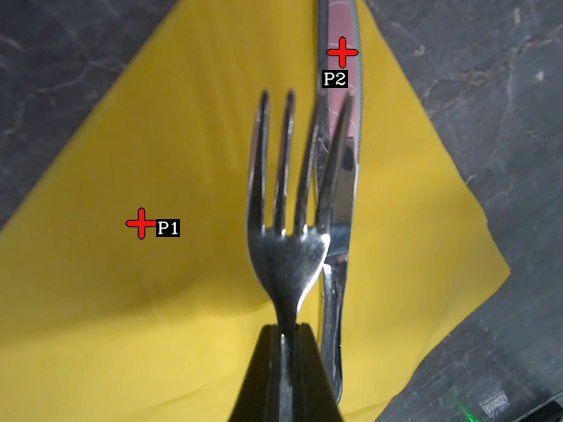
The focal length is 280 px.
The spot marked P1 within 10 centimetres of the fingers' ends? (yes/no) yes
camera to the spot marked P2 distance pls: 7.7 centimetres
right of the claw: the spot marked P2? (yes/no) yes
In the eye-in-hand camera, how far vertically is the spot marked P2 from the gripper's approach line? up 8.4 centimetres
